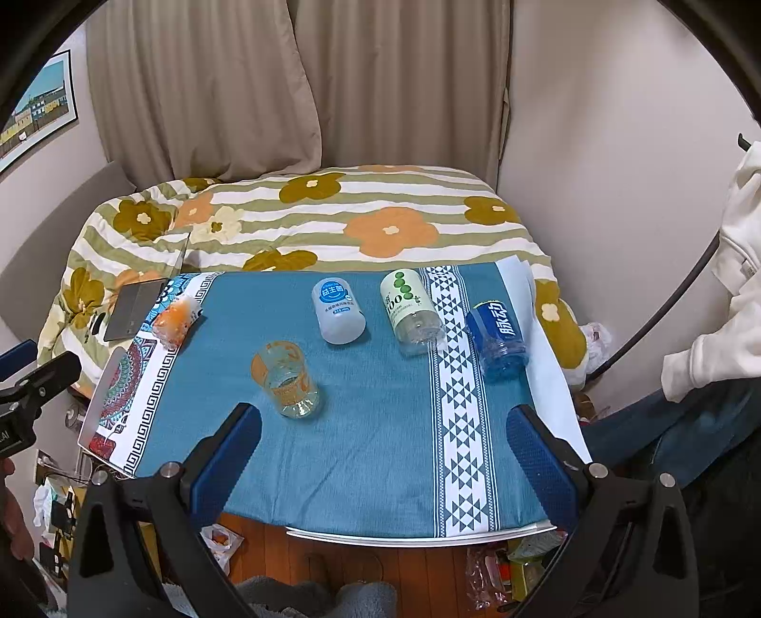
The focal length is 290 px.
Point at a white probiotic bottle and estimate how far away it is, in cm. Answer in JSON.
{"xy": [339, 316], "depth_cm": 36.2}
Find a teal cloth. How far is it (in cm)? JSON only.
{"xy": [352, 468], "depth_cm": 29.2}
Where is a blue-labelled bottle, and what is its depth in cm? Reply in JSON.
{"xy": [498, 340], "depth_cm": 33.1}
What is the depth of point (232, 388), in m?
0.359
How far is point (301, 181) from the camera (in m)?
1.144
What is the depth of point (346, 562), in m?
0.571
